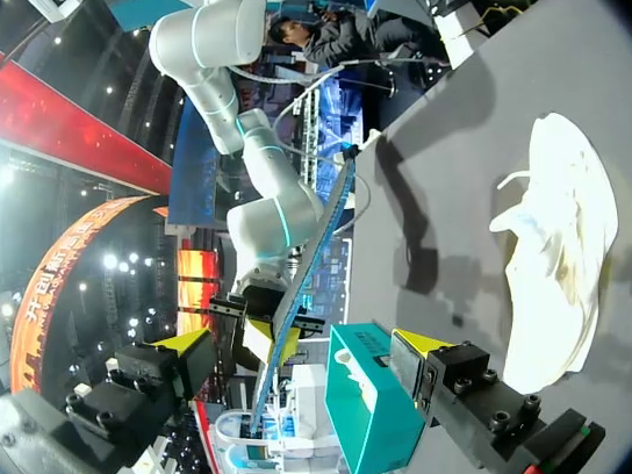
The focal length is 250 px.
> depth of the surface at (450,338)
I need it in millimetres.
Depth: 378 millimetres.
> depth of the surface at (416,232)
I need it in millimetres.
Depth: 539 millimetres.
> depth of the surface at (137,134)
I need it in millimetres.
Depth: 3926 millimetres.
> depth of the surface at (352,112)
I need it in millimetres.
Depth: 2509 millimetres.
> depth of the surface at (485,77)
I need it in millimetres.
Depth: 274 millimetres.
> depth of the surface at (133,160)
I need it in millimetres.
Depth: 3543 millimetres.
